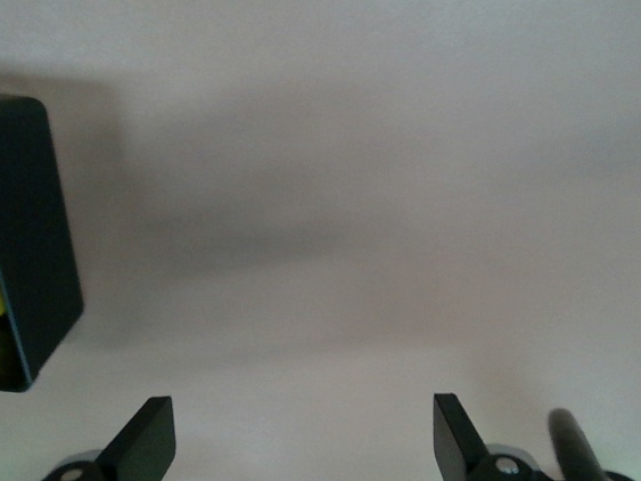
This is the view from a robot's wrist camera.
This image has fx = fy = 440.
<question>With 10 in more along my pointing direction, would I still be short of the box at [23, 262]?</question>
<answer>no</answer>
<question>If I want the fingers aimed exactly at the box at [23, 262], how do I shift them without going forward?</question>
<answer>left 9.2 in, up 0.8 in</answer>
